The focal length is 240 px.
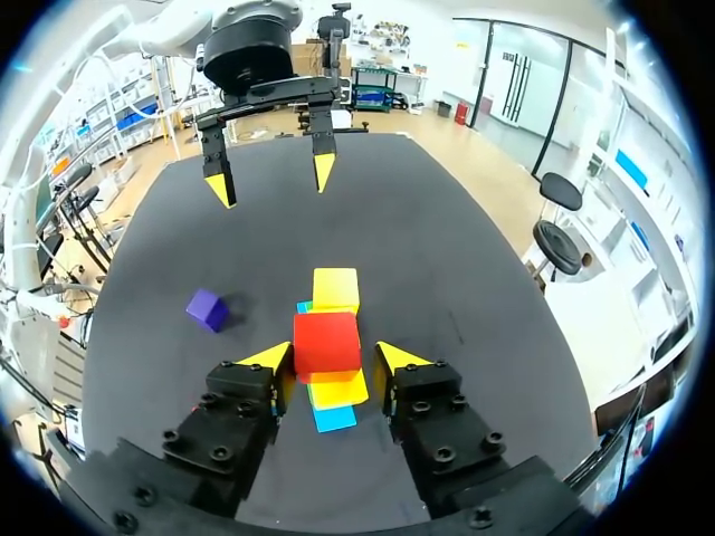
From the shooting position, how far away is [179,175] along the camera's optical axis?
1.388 feet

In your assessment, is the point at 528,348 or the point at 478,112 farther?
the point at 478,112

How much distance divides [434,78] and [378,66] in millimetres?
1143

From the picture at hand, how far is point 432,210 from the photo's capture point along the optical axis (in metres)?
0.362

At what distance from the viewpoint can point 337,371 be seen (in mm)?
95

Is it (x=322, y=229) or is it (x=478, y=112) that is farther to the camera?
(x=478, y=112)

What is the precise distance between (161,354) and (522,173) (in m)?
3.686

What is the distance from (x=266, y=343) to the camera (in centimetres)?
21.5

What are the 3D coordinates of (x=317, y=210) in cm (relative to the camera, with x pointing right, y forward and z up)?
(-3.7, 34.7, 7.4)

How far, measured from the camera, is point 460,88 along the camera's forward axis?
3.186 metres

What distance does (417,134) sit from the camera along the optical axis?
8.775 ft

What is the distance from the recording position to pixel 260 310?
23.8 centimetres

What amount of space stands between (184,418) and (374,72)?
4.201 meters

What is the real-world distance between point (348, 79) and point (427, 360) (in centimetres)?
368.2

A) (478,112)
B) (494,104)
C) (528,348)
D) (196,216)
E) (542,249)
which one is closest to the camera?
(528,348)

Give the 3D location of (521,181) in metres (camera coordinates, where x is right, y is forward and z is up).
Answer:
(2.222, 2.196, 0.980)

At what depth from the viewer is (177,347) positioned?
0.198 m

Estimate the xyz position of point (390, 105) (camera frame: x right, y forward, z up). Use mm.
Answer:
(814, 3336, 2632)

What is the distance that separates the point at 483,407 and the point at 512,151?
412.1 cm

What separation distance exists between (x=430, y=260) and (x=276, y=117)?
351.5 centimetres

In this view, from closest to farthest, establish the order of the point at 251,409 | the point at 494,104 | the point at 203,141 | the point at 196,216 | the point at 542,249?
the point at 251,409
the point at 203,141
the point at 196,216
the point at 542,249
the point at 494,104

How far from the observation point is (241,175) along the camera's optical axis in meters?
0.411

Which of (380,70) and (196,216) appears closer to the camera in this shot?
(196,216)
